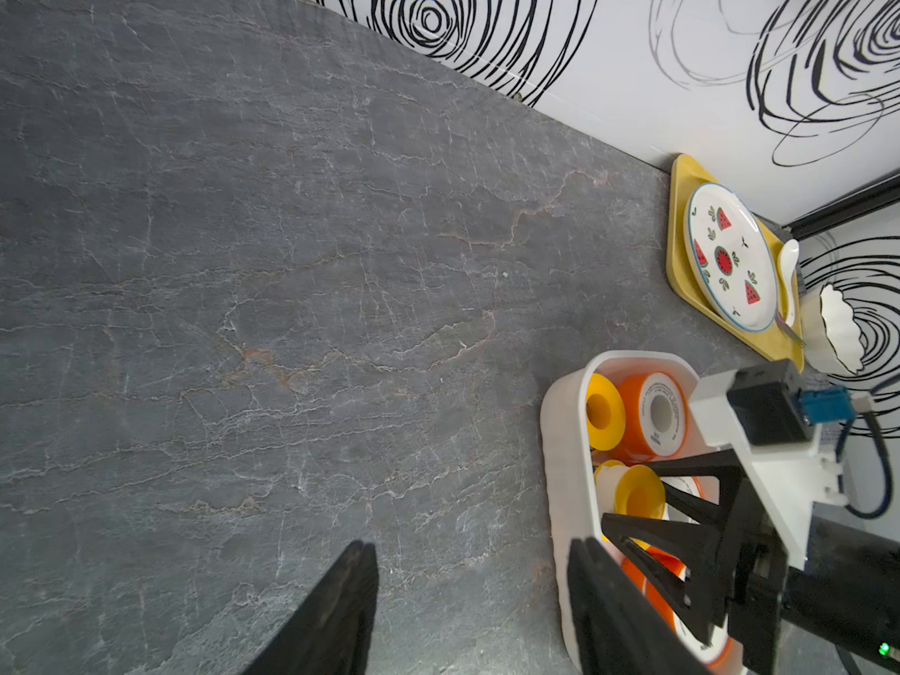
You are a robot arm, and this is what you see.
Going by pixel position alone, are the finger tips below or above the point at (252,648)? The finger tips appear above the point at (252,648) in the 2D image.
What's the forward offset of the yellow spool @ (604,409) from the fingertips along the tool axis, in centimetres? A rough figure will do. Roughly 20 cm.
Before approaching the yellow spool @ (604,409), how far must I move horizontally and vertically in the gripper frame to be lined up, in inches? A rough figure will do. Move the gripper 4 in to the right and 4 in down.
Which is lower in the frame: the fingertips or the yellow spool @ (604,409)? The fingertips are lower in the frame.
